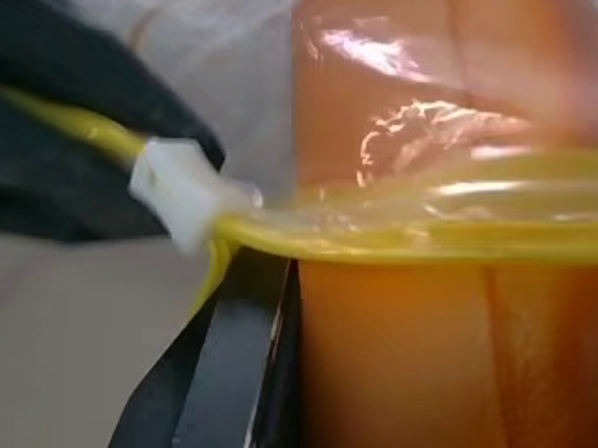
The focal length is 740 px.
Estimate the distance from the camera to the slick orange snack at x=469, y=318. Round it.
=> 0.06 m
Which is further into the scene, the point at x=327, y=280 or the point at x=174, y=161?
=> the point at x=174, y=161
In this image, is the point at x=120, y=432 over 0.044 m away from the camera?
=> yes
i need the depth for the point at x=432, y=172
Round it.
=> 0.07 m
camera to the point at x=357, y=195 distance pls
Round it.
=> 0.07 m
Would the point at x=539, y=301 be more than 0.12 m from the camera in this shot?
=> no
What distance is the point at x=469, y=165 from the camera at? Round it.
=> 0.07 m
